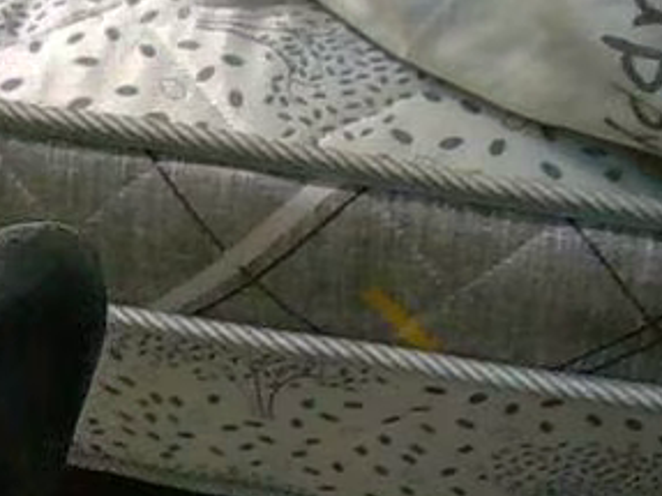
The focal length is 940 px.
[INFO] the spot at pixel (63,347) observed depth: 9.1 cm
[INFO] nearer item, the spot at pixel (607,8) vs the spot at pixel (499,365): The spot at pixel (607,8)
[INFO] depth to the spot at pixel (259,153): 31.8 cm
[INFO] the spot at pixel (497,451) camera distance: 38.4 cm
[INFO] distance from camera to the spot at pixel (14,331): 7.8 cm
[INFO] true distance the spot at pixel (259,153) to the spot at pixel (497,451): 16.0 cm
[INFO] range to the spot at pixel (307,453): 40.9 cm
